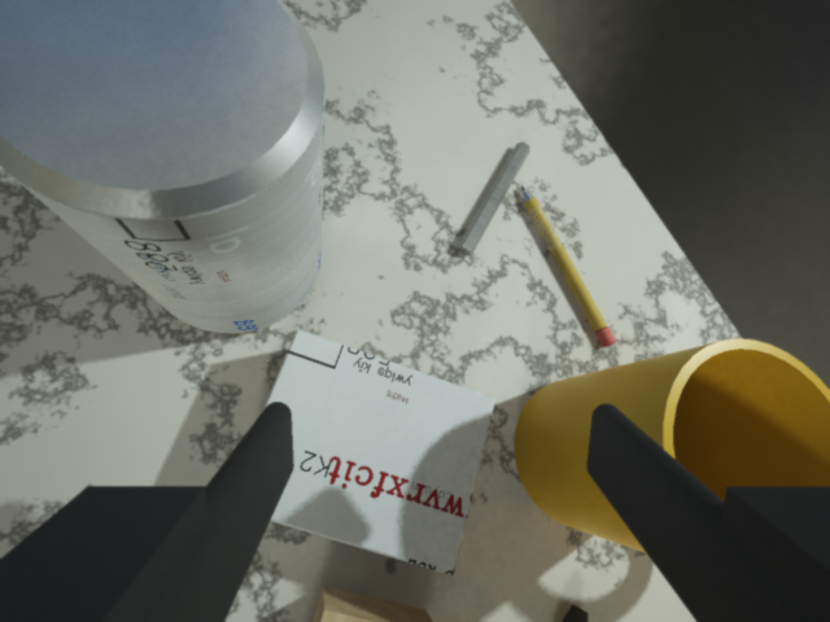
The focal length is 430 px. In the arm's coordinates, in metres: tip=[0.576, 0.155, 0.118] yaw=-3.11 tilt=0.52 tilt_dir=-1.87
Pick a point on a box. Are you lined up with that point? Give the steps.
Box: pixel (379, 452)
Spot straight below the gripper: (405, 438)
Error right in the image ~ -0.009 m
Error up in the image ~ -0.005 m
Image right, in the arm's axes = (cos(yaw), sin(yaw)) = (cos(-3.11), sin(-3.11)) = (-1.000, -0.032)
Image up, in the arm's axes = (-sin(yaw), cos(yaw)) = (0.032, -1.000)
Move = error right * image right + error up * image up = -0.009 * (-1.000, -0.032) + (-0.005) * (0.032, -1.000) = (0.009, 0.005) m
Goal = tip + move = (0.576, 0.155) + (0.009, 0.005) = (0.585, 0.160) m
Length of the move = sqrt(0.009**2 + 0.005**2) = 0.010 m
Lined up (within 0.02 m)? 0.010 < 0.02, so yes
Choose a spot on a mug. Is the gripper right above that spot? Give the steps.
Mug: pixel (717, 426)
Spot straight below the gripper: (405, 438)
Error right in the image ~ 0.121 m
Error up in the image ~ 0.005 m
Image right, in the arm's axes = (cos(yaw), sin(yaw)) = (cos(-3.11), sin(-3.11)) = (-1.000, -0.032)
Image up, in the arm's axes = (-sin(yaw), cos(yaw)) = (0.032, -1.000)
Move = error right * image right + error up * image up = 0.121 * (-1.000, -0.032) + 0.005 * (0.032, -1.000) = (-0.121, -0.009) m
Goal = tip + move = (0.576, 0.155) + (-0.121, -0.009) = (0.455, 0.146) m
Length of the move = sqrt((-0.121)**2 + (-0.009)**2) = 0.121 m
Lined up (within 0.02 m)? 0.121 >= 0.02, so no
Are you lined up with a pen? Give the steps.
Pen: pixel (568, 270)
Spot straight below the gripper: (405, 438)
Error right in the image ~ 0.092 m
Error up in the image ~ 0.085 m
Image right, in the arm's axes = (cos(yaw), sin(yaw)) = (cos(-3.11), sin(-3.11)) = (-1.000, -0.032)
Image up, in the arm's axes = (-sin(yaw), cos(yaw)) = (0.032, -1.000)
Move = error right * image right + error up * image up = 0.092 * (-1.000, -0.032) + 0.085 * (0.032, -1.000) = (-0.089, -0.088) m
Goal = tip + move = (0.576, 0.155) + (-0.089, -0.088) = (0.487, 0.067) m
Length of the move = sqrt((-0.089)**2 + (-0.088)**2) = 0.125 m
Lined up (within 0.02 m)? 0.125 >= 0.02, so no
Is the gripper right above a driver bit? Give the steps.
Driver bit: pixel (493, 200)
Spot straight below the gripper: (405, 438)
Error right in the image ~ 0.051 m
Error up in the image ~ 0.120 m
Image right, in the arm's axes = (cos(yaw), sin(yaw)) = (cos(-3.11), sin(-3.11)) = (-1.000, -0.032)
Image up, in the arm's axes = (-sin(yaw), cos(yaw)) = (0.032, -1.000)
Move = error right * image right + error up * image up = 0.051 * (-1.000, -0.032) + 0.120 * (0.032, -1.000) = (-0.047, -0.122) m
Goal = tip + move = (0.576, 0.155) + (-0.047, -0.122) = (0.529, 0.033) m
Length of the move = sqrt((-0.047)**2 + (-0.122)**2) = 0.131 m
Lined up (within 0.02 m)? 0.131 >= 0.02, so no
